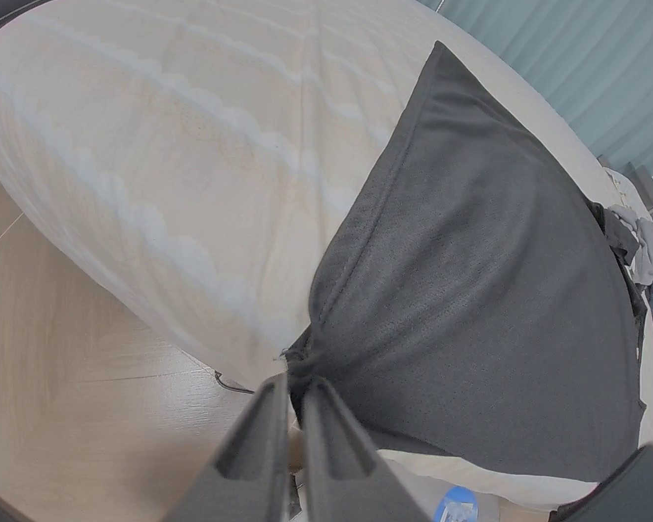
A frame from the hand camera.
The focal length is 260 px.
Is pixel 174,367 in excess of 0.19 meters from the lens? Yes.
